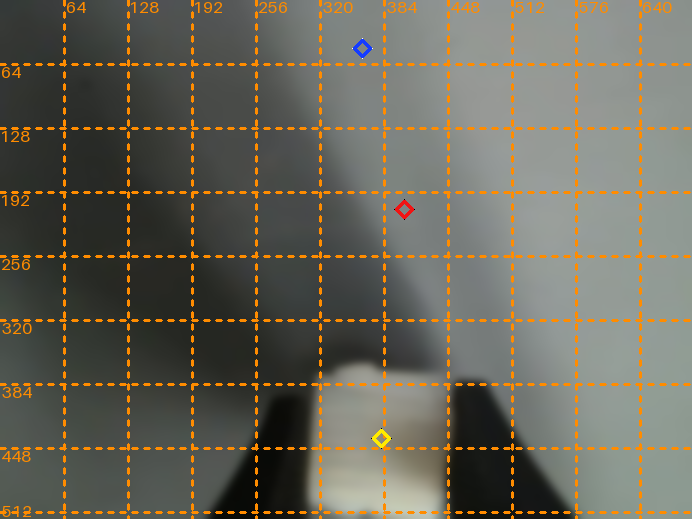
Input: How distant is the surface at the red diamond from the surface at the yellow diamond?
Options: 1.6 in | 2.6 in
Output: 1.6 in
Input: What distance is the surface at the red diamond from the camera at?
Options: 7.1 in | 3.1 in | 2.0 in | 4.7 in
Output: 4.7 in
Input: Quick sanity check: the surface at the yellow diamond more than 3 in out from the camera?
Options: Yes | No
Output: Yes
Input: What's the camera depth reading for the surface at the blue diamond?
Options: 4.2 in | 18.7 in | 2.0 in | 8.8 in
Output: 4.2 in
